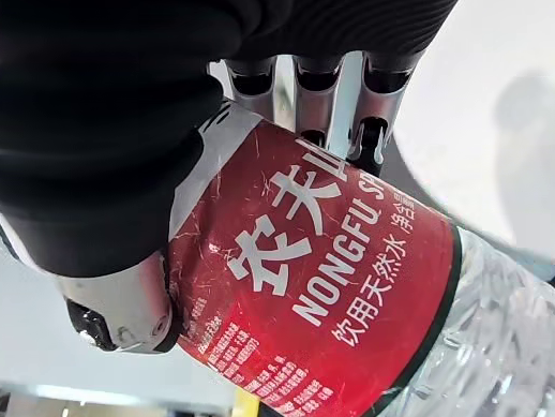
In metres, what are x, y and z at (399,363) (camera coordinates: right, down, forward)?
(0.028, 0.036, 0.077)

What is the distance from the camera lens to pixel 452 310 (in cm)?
7.9

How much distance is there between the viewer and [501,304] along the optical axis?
82 mm

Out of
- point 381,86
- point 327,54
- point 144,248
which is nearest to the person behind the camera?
point 144,248

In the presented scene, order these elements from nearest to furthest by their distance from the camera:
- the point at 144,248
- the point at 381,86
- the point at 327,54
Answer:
the point at 144,248
the point at 327,54
the point at 381,86

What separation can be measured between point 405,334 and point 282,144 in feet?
0.185

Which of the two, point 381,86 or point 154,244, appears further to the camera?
point 381,86

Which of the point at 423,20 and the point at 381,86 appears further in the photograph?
the point at 381,86

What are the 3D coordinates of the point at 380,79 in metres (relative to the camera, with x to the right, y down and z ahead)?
(0.037, -0.046, 0.118)

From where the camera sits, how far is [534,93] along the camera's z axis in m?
0.180

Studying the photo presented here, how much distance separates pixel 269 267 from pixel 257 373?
1.10 inches

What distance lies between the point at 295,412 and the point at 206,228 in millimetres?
53

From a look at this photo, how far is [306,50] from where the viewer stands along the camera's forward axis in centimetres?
8.2

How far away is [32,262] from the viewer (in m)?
0.061

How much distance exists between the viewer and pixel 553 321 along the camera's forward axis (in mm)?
84

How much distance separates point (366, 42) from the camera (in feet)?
0.262

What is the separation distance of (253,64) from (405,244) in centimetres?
7.5

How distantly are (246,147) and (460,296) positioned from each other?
0.065 m

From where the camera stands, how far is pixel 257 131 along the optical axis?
89 millimetres

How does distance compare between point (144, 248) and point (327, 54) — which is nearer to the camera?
point (144, 248)

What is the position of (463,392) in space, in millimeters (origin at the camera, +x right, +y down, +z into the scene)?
(44, 43, 78)

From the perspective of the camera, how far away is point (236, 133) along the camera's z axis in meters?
0.086

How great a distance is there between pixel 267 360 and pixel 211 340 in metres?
0.015
